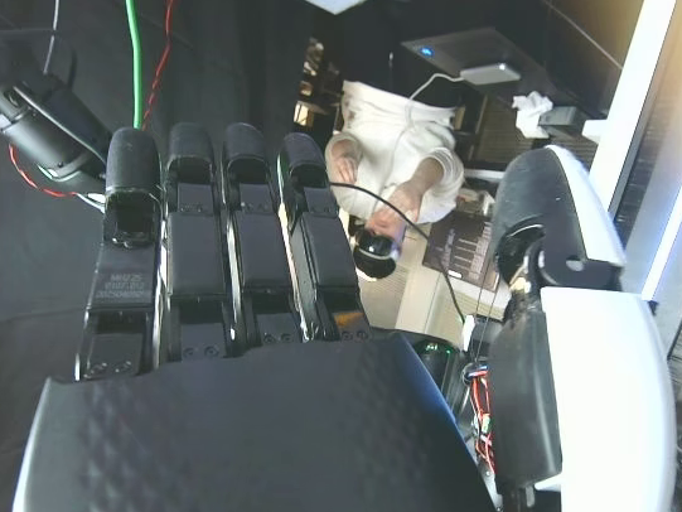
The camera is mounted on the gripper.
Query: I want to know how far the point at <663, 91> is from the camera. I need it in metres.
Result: 0.385
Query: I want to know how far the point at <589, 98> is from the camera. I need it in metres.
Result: 0.974
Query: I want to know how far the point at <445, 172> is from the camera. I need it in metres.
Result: 1.349
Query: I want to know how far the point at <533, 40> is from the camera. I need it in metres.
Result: 0.814
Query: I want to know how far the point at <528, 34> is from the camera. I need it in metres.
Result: 0.802
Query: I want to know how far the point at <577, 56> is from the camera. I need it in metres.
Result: 0.881
